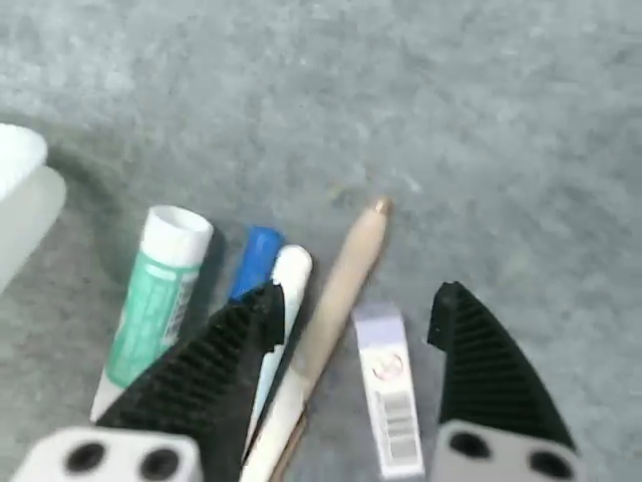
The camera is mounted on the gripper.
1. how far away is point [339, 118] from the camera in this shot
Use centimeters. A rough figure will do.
14 cm
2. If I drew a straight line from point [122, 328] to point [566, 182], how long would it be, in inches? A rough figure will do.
6 in
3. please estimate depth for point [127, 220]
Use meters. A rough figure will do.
0.15 m
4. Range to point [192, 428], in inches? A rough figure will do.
3 in
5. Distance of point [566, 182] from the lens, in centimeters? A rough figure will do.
14 cm
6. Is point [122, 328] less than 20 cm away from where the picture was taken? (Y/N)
Y
